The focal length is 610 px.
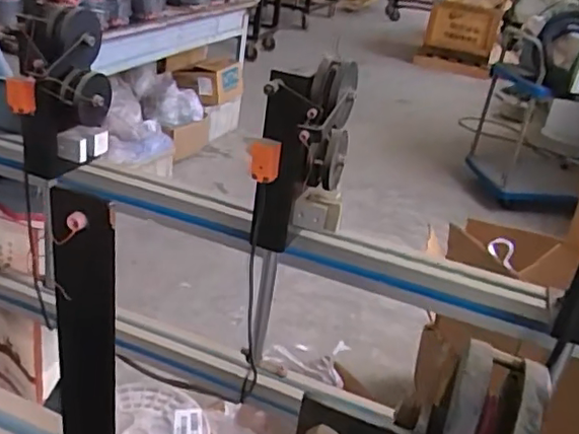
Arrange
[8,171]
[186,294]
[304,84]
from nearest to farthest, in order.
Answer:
[304,84] < [8,171] < [186,294]

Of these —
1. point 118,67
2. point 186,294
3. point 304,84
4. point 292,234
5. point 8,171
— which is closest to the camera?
point 304,84

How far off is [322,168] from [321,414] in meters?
0.402

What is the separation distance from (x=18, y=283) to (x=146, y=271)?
4.959 feet

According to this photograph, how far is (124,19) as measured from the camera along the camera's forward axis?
2.478 m

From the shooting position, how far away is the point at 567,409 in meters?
0.916

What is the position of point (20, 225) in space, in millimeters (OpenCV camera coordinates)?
(-377, 12, 845)

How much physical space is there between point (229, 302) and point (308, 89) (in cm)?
180.1

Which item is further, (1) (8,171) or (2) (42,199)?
(2) (42,199)

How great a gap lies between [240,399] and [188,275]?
5.320 ft

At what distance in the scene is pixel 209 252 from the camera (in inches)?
92.45

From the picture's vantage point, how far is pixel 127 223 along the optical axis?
8.073 ft

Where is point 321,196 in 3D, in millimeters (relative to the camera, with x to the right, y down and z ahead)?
(30, -19, 576)

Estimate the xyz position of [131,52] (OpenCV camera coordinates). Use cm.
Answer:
(-68.7, -71.5, 263.4)

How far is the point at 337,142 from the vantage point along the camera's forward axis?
0.561 m

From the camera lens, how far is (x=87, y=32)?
59.2 cm

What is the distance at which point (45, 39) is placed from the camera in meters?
0.582

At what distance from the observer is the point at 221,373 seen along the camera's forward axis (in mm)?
743

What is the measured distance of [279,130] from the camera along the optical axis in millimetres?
535

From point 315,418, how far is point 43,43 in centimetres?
52.7

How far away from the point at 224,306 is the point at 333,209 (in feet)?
5.695

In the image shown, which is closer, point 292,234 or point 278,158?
point 278,158
